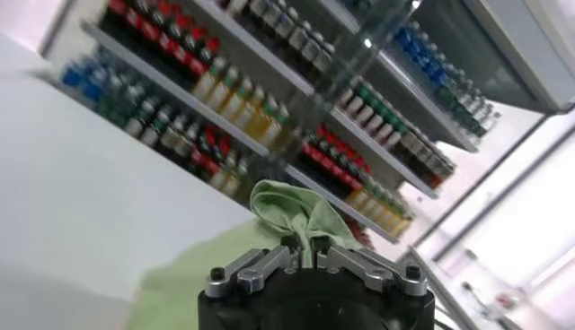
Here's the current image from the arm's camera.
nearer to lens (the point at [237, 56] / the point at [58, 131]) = the point at [58, 131]
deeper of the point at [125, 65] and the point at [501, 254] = the point at [501, 254]
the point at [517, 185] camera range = 2.6 meters
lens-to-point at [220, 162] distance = 1.4 meters
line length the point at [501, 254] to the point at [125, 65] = 3.5 meters
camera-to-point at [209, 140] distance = 1.4 meters
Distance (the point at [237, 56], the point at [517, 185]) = 2.7 meters
